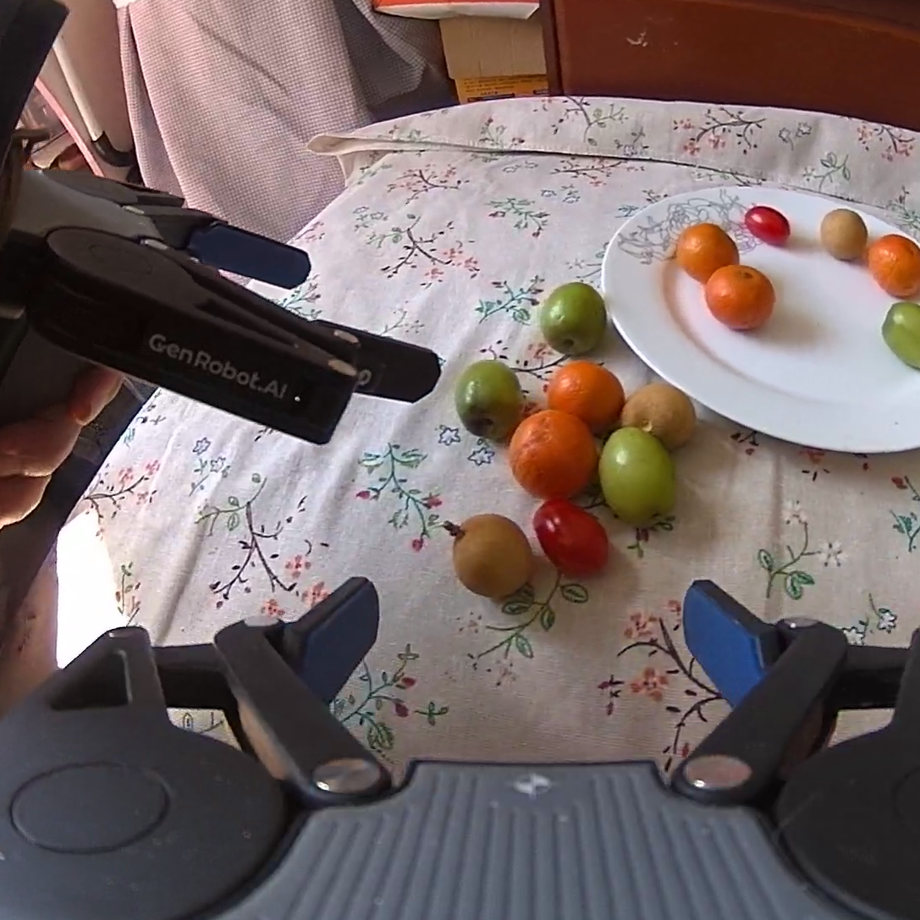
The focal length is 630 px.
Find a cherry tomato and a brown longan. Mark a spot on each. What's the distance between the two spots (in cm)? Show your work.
Cherry tomato: pixel (571, 537), depth ≈ 20.7 cm
Brown longan: pixel (493, 554), depth ≈ 20.0 cm
Offset in the image plane ≈ 2.6 cm
Depth offset = 20.7 − 20.0 = 0.7 cm
Total distance = √(offset in the image plane² + depth offset²) = √(2.6² + 0.7²) = 2.7 cm
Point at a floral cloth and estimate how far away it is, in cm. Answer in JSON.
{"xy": [269, 516], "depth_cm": 24.4}
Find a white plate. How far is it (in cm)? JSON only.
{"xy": [836, 415], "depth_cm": 23.6}
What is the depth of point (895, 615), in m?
0.19
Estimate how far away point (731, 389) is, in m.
0.24
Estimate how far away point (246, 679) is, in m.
0.07
